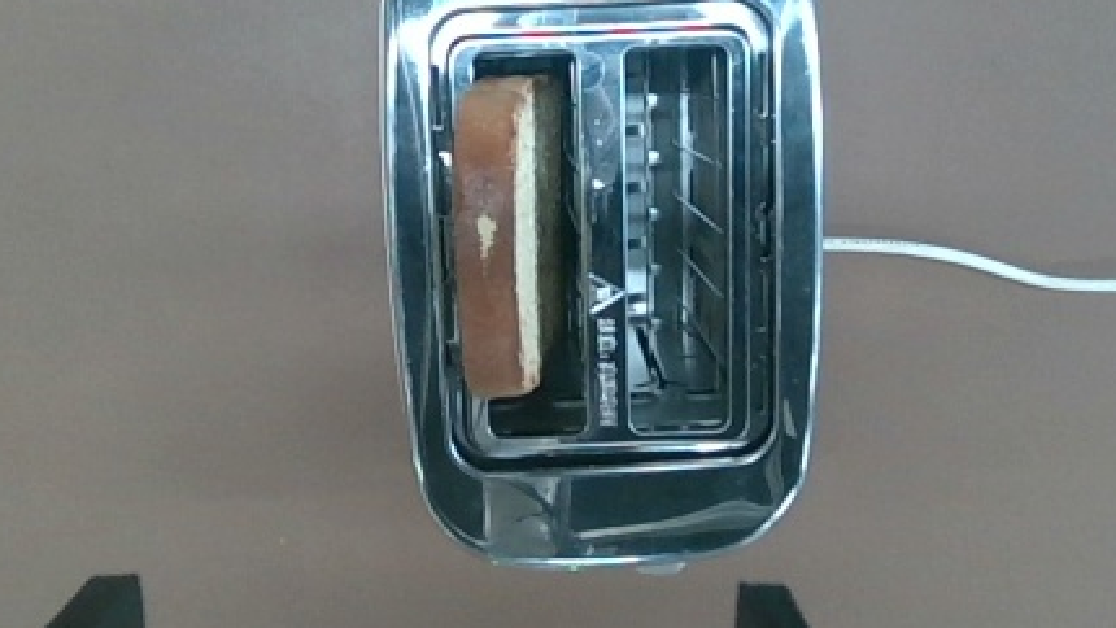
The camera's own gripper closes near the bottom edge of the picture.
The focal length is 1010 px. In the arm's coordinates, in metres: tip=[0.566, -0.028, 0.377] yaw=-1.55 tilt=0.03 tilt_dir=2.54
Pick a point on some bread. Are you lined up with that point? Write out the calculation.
Bread: pixel (507, 118)
Spot straight below the gripper: (488, 357)
Gap right in the image ≈ 0.007 m
Gap up in the image ≈ 0.076 m
Image right, in the arm's axes = (cos(yaw), sin(yaw)) = (cos(-1.55), sin(-1.55)) = (0.021, -1.000)
Image up, in the arm's axes = (-sin(yaw), cos(yaw)) = (1.000, 0.021)
Move = gap right · image right + gap up · image up = 0.007 · (0.021, -1.000) + 0.076 · (1.000, 0.021) = (0.076, -0.005) m
Target = tip + move = (0.566, -0.028) + (0.076, -0.005) = (0.642, -0.033) m
Length of the move = √(0.076² + (-0.005)²) = 0.076 m
Lined up (within 0.02 m)? 0.076 ≥ 0.02, so no
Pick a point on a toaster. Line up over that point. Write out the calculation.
Toaster: pixel (606, 118)
Spot straight below the gripper: (488, 357)
Gap right in the image ≈ 0.041 m
Gap up in the image ≈ 0.074 m
Image right, in the arm's axes = (cos(yaw), sin(yaw)) = (cos(-1.55), sin(-1.55)) = (0.021, -1.000)
Image up, in the arm's axes = (-sin(yaw), cos(yaw)) = (1.000, 0.021)
Move = gap right · image right + gap up · image up = 0.041 · (0.021, -1.000) + 0.074 · (1.000, 0.021) = (0.075, -0.039) m
Target = tip + move = (0.566, -0.028) + (0.075, -0.039) = (0.641, -0.067) m
Length of the move = √(0.075² + (-0.039)²) = 0.085 m
Already lined up (within 0.02 m)? 0.085 ≥ 0.02, so no
